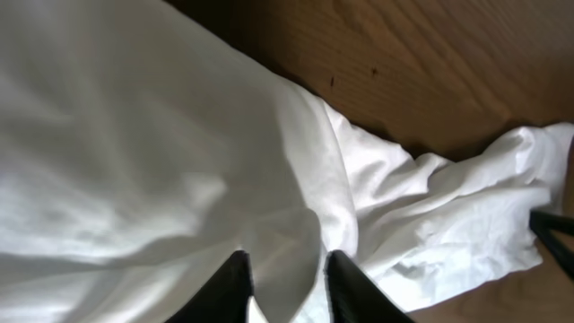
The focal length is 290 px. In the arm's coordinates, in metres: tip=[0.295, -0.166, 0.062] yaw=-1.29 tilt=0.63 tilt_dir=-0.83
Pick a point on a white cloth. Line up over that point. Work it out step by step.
White cloth: pixel (180, 161)
Going straight down, the gripper lands at: (224, 213)
Gap right in the picture ~ -0.017 m
Gap up in the picture ~ 0.027 m
Picture right, in the arm's axes = (cos(yaw), sin(yaw)) = (cos(-1.29), sin(-1.29)) = (0.277, -0.961)
Picture up, in the arm's axes = (-sin(yaw), cos(yaw)) = (0.961, 0.277)
Move = gap right * picture right + gap up * picture up = -0.017 * (0.277, -0.961) + 0.027 * (0.961, 0.277) = (0.021, 0.024) m
Target = tip + move = (0.295, -0.166) + (0.021, 0.024) = (0.316, -0.142) m
Length of the move = sqrt(0.021**2 + 0.024**2) = 0.032 m
Lined up before moving (within 0.02 m)? 0.032 >= 0.02, so no
